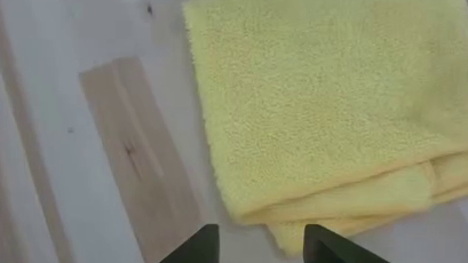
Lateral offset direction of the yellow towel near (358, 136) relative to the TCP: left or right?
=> right
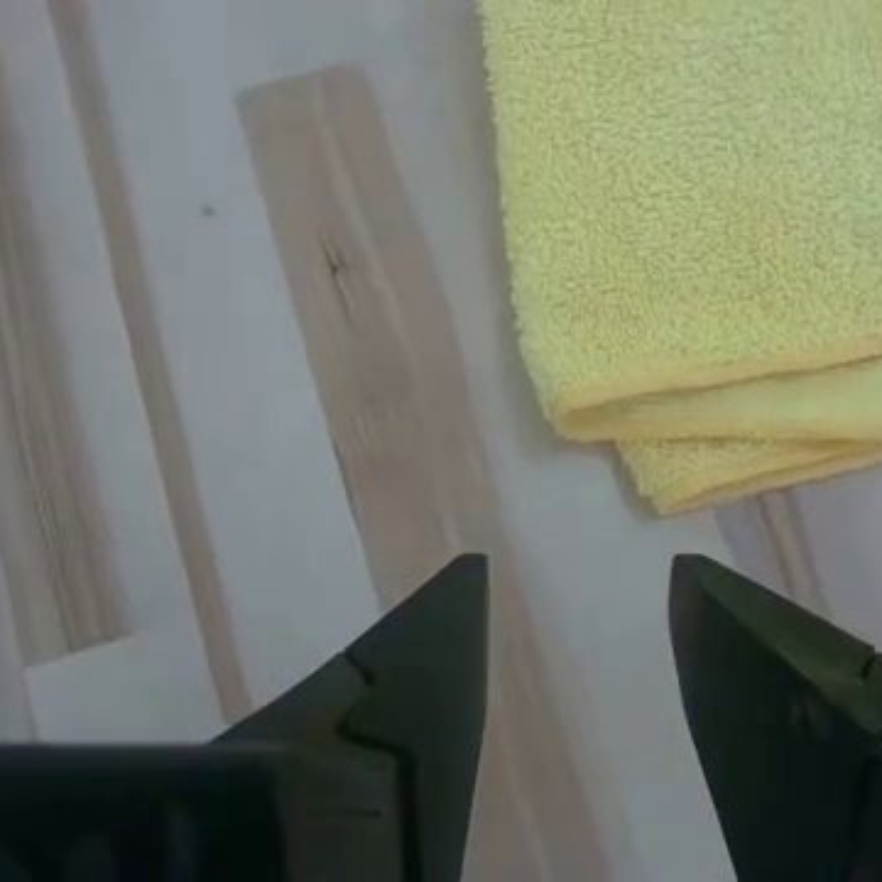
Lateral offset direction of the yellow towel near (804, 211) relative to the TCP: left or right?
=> right
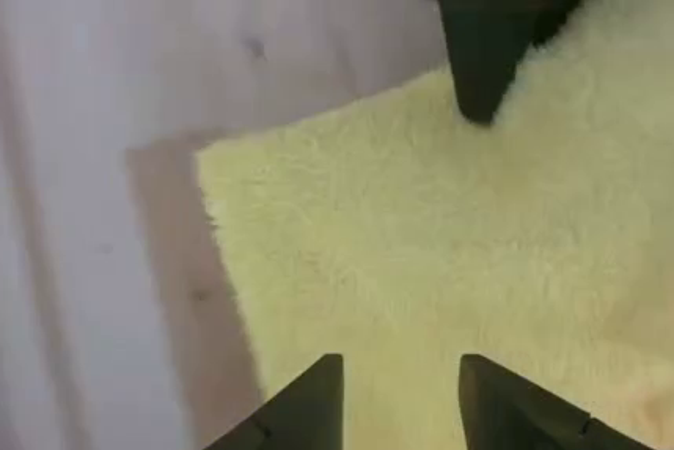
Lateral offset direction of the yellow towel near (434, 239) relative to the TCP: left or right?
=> right
